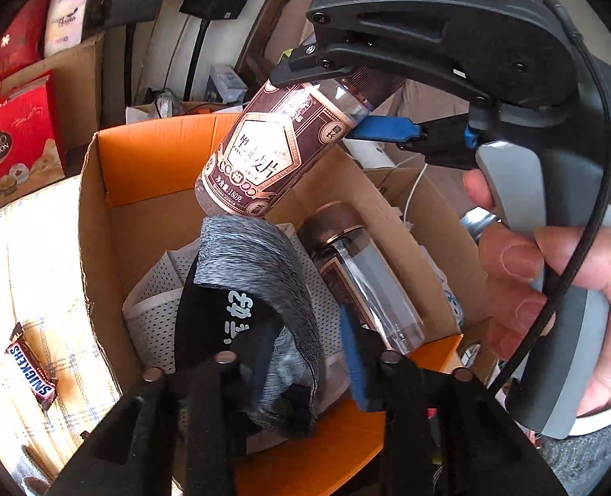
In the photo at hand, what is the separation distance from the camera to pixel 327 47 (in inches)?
2.99

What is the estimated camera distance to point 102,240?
0.481 ft

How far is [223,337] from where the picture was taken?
0.157 metres

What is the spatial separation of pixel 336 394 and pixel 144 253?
220mm

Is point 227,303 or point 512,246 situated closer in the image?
point 512,246

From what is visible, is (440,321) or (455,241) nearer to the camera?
(440,321)

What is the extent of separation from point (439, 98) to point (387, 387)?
1.587 metres

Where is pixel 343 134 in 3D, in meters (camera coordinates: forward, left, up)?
(0.136, -0.022, 0.068)

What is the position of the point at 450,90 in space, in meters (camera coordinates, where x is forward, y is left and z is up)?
(0.073, -0.059, 0.064)

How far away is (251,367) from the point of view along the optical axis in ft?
0.259

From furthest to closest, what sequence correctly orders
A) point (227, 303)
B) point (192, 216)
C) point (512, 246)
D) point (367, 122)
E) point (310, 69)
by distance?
point (192, 216), point (227, 303), point (367, 122), point (310, 69), point (512, 246)

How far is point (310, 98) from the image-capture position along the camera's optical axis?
115 millimetres

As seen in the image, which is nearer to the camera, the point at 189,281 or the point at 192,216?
the point at 189,281

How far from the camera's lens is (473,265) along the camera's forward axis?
1.303 ft

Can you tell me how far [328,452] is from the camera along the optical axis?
126mm

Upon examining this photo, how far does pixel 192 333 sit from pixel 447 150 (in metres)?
0.201

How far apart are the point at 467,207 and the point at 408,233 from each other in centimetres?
150.7

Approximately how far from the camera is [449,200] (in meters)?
1.236

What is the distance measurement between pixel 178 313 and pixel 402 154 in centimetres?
121.9

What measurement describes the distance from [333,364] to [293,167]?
17.2 cm

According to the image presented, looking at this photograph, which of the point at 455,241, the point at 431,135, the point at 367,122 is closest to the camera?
the point at 431,135

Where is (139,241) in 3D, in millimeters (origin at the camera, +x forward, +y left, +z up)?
(201, 160, 6)

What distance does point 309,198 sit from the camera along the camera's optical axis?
1.032 ft
